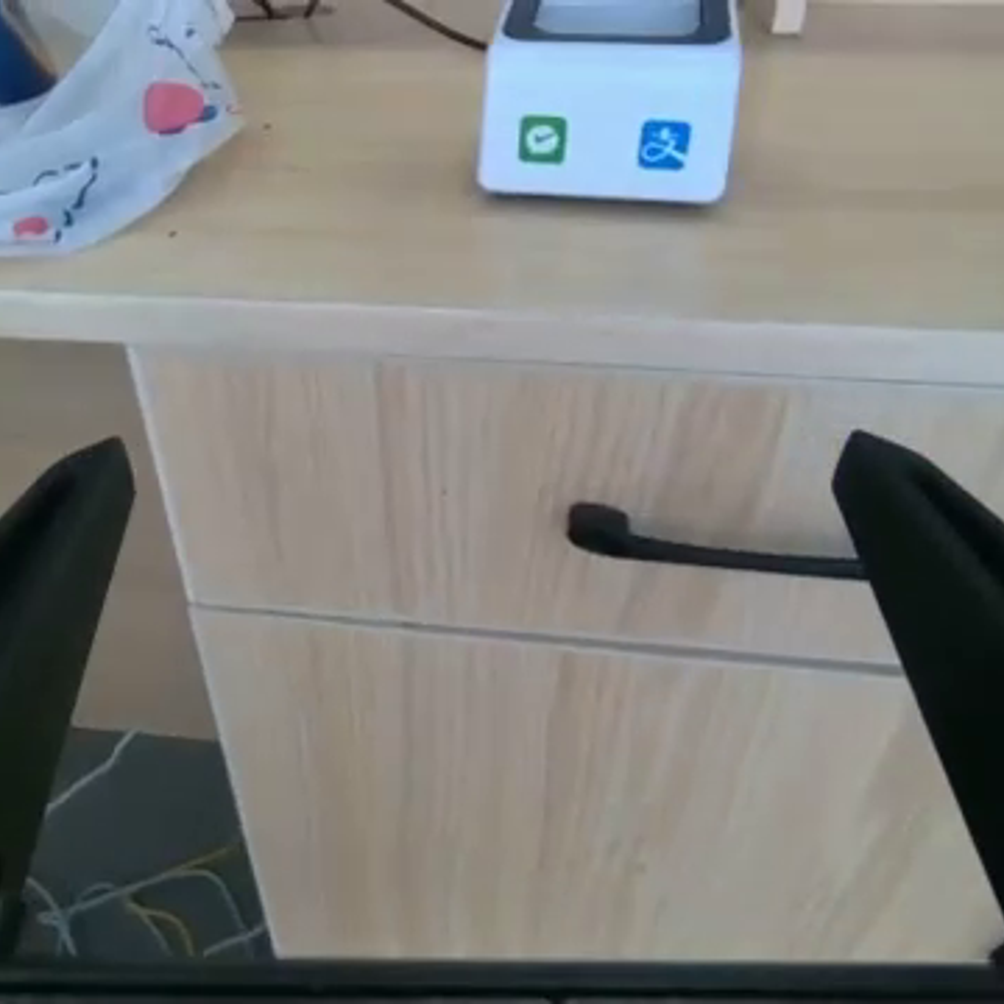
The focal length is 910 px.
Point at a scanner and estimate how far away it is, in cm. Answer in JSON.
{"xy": [612, 118], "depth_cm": 34.1}
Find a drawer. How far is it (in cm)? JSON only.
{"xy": [706, 545], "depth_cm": 35.4}
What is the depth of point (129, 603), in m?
1.088
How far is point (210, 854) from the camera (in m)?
1.146
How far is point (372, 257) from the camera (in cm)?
33.5
